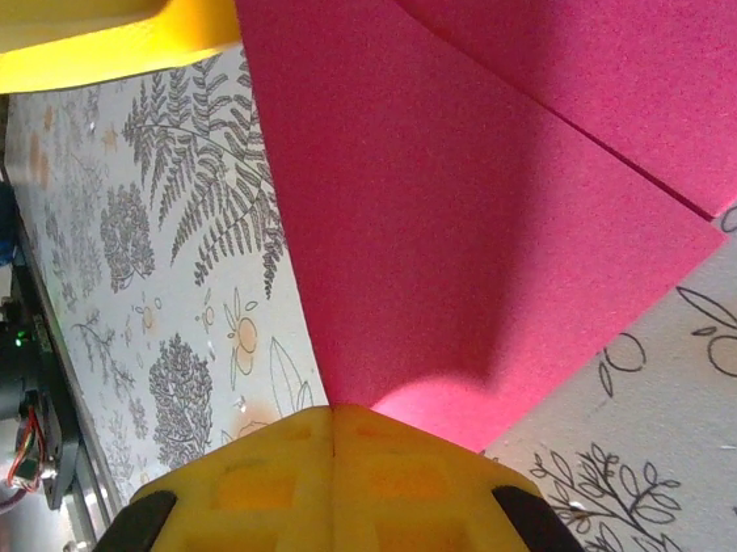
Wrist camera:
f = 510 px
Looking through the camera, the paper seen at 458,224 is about nine centimetres away.
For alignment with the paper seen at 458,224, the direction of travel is right.
